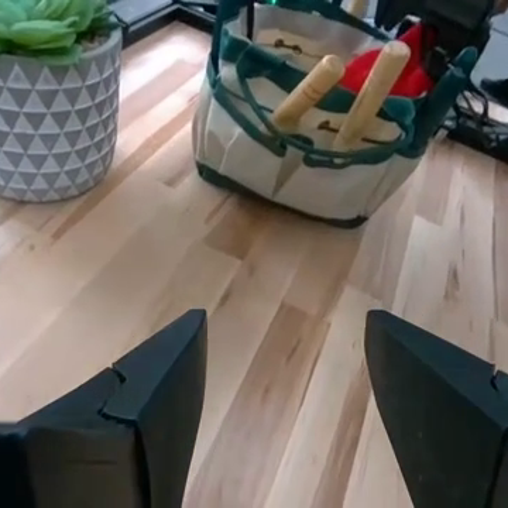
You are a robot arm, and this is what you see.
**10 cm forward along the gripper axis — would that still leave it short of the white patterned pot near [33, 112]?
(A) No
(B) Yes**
B

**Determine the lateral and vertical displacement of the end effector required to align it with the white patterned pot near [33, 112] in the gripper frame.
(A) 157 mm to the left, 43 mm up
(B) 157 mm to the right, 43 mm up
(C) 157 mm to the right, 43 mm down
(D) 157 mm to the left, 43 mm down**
A

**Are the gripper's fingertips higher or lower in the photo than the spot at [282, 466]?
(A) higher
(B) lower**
A

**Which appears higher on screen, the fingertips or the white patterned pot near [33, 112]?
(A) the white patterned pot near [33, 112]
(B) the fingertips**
A

